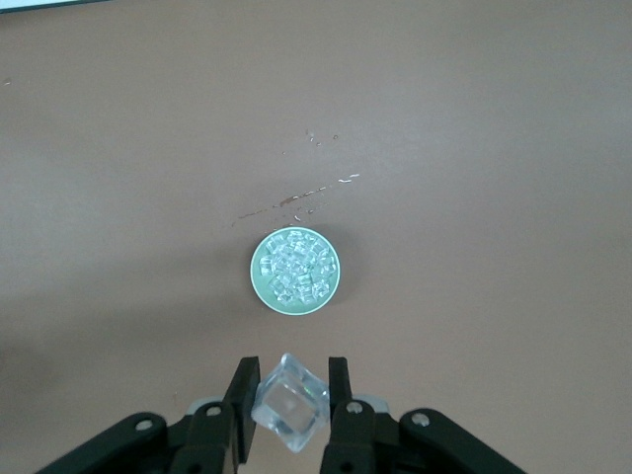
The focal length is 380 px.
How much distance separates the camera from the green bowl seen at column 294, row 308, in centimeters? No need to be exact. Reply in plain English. The distance between the lens and the green bowl seen at column 294, row 308 is 59 cm.
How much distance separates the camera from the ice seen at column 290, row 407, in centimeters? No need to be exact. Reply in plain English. The distance between the lens and the ice seen at column 290, row 407 is 15 cm.
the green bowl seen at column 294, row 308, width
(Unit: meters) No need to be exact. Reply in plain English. Edge to edge, the green bowl seen at column 294, row 308 spans 0.13 m.
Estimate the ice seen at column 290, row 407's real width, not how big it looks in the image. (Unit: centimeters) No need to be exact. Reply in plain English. Side to side, the width of the ice seen at column 290, row 407 is about 3 cm.
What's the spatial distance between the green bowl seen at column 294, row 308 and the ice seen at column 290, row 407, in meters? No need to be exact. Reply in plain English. The 3D distance between the green bowl seen at column 294, row 308 and the ice seen at column 290, row 407 comes to 0.45 m.
